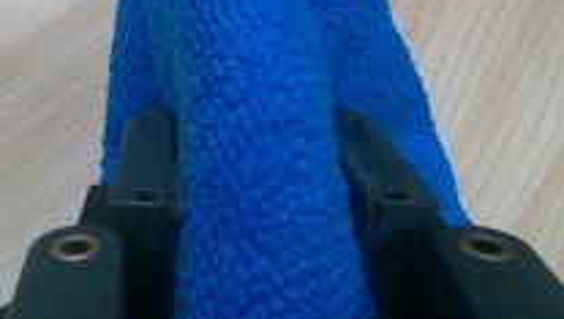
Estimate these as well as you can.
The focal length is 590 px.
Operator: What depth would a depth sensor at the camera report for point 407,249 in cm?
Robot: 8.1 cm
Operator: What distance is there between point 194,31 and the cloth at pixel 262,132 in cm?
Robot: 1.9 cm
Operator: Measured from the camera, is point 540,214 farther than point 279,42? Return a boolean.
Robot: True
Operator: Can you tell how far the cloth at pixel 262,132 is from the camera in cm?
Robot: 7.9 cm
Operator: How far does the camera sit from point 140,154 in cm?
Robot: 8.6 cm
